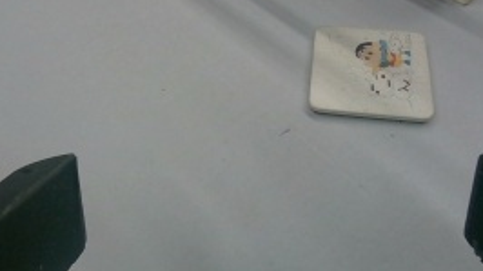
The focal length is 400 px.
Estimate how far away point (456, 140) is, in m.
0.18
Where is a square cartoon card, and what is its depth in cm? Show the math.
Pixel: (371, 82)
Endpoints: (313, 69), (429, 77)
Span in the image = √((429 − 313)² + (77 − 69)²) = 116 px
Real span ≈ 5.8 cm
Depth = focal length × real span ÷ span in the image = 400 × 5.8 ÷ 116 = 20.0 cm
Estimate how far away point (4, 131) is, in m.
0.20
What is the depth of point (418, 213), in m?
0.16
